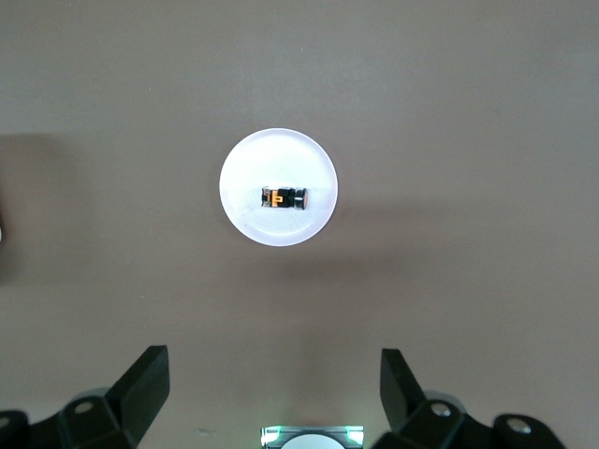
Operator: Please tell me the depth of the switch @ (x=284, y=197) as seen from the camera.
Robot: Approximately 54.6 cm.
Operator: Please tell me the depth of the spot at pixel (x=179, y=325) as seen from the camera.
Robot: Approximately 64.8 cm.
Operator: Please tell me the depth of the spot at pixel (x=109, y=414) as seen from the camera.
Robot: Approximately 10.7 cm.
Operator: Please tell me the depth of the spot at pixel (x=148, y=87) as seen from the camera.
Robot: Approximately 55.6 cm.
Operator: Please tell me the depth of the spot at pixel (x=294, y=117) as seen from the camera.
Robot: Approximately 55.6 cm.
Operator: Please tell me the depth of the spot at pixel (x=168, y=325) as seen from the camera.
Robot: Approximately 64.9 cm.
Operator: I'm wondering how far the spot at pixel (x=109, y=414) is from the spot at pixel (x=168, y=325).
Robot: It comes to 58.5 cm.
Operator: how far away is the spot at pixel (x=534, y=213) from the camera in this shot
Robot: Its depth is about 57.2 cm.
